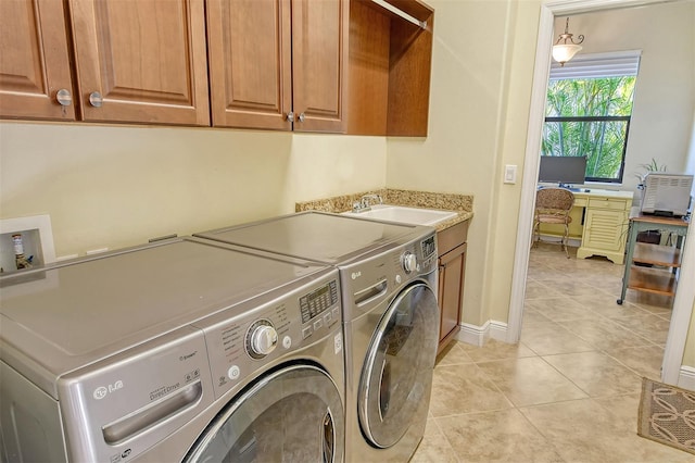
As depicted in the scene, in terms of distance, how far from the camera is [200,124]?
1.22 metres

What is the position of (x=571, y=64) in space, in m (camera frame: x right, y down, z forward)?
(2.85, -2.12, 5.18)

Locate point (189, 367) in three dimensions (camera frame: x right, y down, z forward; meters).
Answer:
(-0.28, 0.24, 0.72)

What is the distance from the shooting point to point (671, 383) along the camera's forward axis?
2361 mm

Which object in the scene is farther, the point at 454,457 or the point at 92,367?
the point at 454,457

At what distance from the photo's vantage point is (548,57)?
2420 millimetres

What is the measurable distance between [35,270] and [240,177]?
0.89m

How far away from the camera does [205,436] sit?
0.75 m

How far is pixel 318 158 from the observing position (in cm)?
229

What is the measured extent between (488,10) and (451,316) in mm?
1866

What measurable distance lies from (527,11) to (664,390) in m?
2.32

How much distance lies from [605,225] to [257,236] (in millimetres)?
4608

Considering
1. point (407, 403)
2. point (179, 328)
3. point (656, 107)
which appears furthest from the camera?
point (656, 107)

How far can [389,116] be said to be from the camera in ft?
9.35

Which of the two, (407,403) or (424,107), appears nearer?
(407,403)

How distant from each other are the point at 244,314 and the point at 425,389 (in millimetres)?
1181

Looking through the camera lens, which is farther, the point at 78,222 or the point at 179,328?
the point at 78,222

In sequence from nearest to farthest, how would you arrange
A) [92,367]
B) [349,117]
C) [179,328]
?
[92,367] → [179,328] → [349,117]

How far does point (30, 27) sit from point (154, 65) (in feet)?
0.90

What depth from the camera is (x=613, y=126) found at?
5.14m

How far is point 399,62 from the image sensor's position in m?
2.77

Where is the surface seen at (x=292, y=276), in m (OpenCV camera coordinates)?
(-0.14, 0.12, 1.04)

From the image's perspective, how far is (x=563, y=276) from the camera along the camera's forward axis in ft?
14.0
